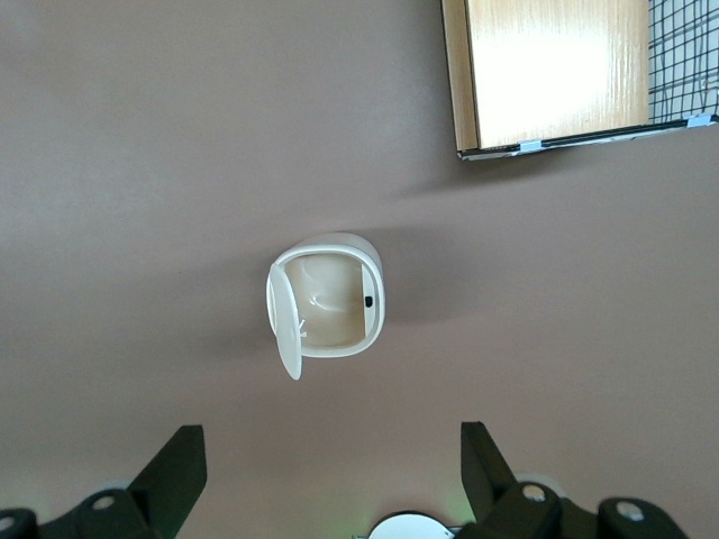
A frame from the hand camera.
The distance between the lens and the spot at pixel column 493, row 405 is 65cm.
The spot at pixel column 363, row 48 appears at a camera distance of 54cm.
The camera is separated from the spot at pixel column 8, row 203 by 62cm.
Taking depth into account, the spot at pixel column 363, row 48 and the spot at pixel column 97, row 36 are 35cm apart.
The spot at pixel column 97, row 36 lies at roughly 56cm from the camera.
Along the camera's viewing axis, the spot at pixel column 679, row 319 is 60cm out.
